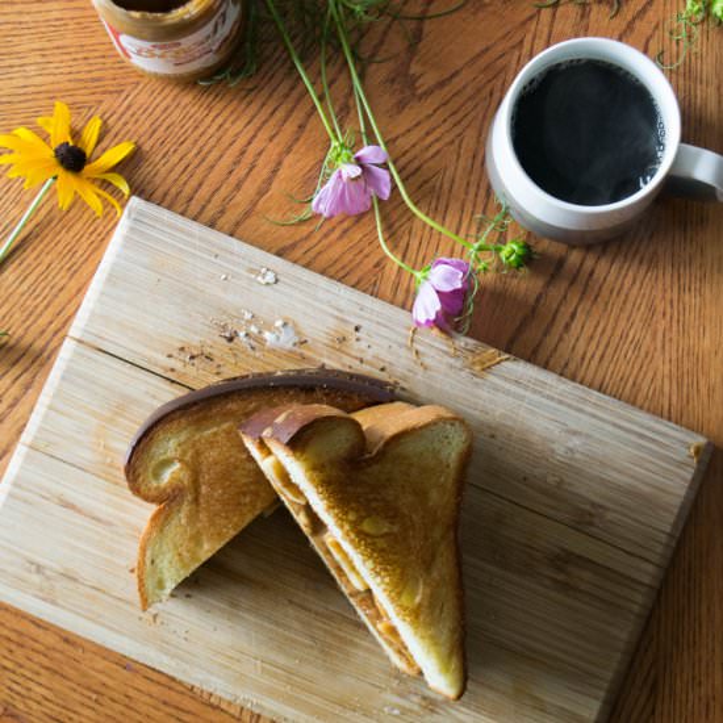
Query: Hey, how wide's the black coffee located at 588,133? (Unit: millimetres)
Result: Approximately 73 millimetres
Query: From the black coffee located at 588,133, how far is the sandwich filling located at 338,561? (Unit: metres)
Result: Approximately 0.235 metres
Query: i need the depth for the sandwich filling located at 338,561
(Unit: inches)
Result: Approximately 27.3 inches
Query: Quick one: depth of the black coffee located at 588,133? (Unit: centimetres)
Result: Approximately 69.8 centimetres
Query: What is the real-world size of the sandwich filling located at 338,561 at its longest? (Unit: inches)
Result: Approximately 5.2 inches
